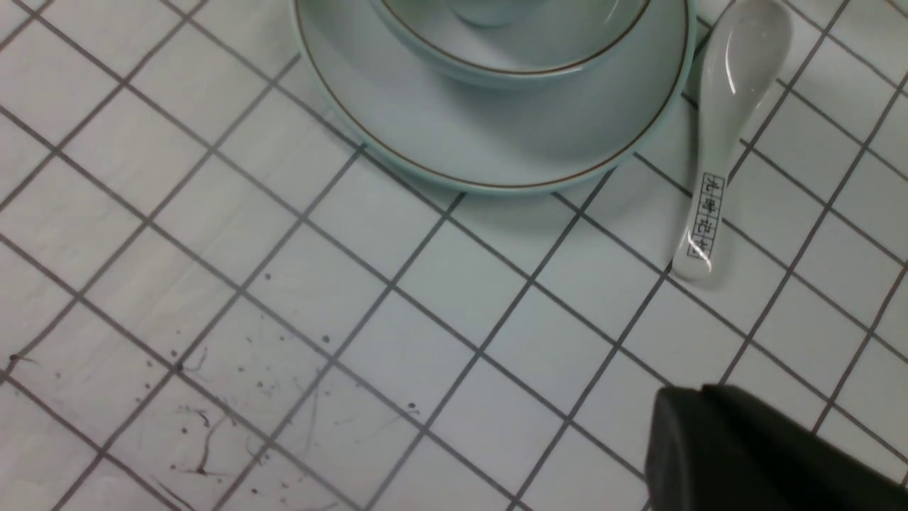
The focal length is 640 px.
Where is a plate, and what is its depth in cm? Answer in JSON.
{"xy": [502, 143], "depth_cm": 28.4}
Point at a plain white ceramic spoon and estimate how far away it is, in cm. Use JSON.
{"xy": [748, 47], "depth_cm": 29.6}
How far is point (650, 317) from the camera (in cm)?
29.0
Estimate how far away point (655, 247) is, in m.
0.30
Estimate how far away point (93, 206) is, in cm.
26.5
